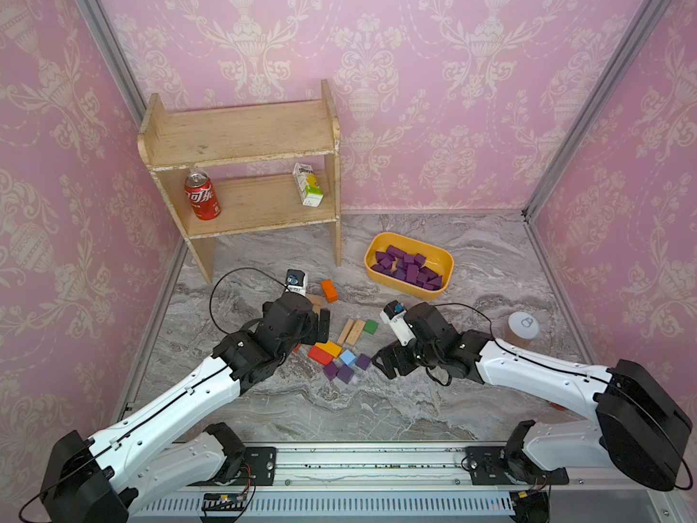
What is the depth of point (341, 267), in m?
1.08
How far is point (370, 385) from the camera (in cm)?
86.7
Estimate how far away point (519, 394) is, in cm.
85.1
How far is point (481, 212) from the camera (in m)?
1.25
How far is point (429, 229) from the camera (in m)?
1.19
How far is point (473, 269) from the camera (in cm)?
108.1
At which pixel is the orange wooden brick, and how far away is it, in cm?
(331, 296), 99.9 cm
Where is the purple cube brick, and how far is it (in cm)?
(345, 373), 86.2 cm
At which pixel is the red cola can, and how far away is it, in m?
(199, 191), 0.839 m
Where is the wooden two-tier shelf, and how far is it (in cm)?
(232, 170), 113.3 cm
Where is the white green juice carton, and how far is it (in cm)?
(310, 193), 90.6 cm
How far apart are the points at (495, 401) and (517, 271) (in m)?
0.41
